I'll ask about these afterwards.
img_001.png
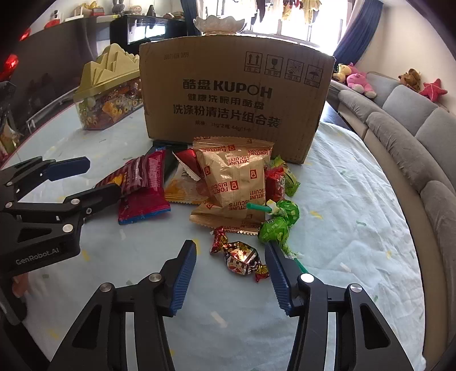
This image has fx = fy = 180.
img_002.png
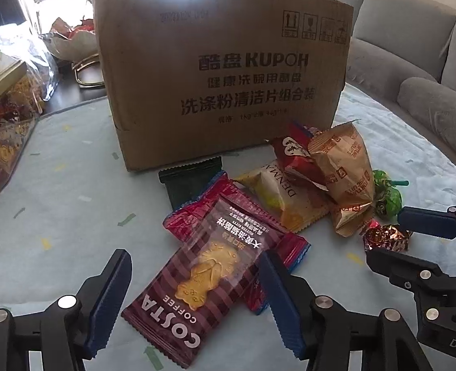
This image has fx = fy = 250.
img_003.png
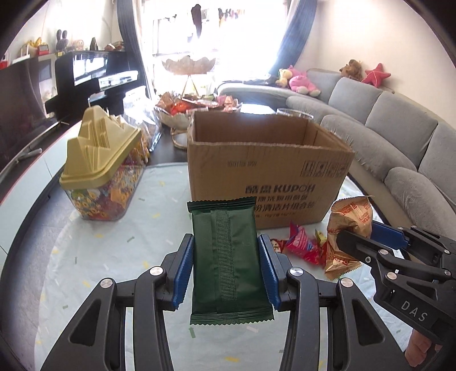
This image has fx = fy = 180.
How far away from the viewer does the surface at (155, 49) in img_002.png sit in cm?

14.4 cm.

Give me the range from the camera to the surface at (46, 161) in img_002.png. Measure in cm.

The depth is 21.8 cm.

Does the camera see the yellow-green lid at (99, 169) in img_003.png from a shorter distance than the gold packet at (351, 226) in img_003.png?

No.

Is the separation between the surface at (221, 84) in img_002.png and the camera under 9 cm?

No.

